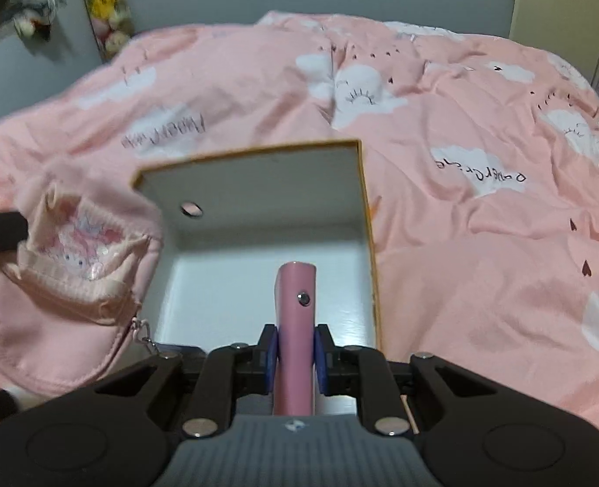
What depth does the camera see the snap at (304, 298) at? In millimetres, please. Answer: 135 millimetres
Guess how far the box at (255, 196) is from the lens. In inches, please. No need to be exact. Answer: 13 inches
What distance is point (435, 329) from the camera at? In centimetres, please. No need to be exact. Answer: 23 centimetres
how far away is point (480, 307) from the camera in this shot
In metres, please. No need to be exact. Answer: 0.22 metres
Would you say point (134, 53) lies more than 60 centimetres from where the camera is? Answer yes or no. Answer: Yes
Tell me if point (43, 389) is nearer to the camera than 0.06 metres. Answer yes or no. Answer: No
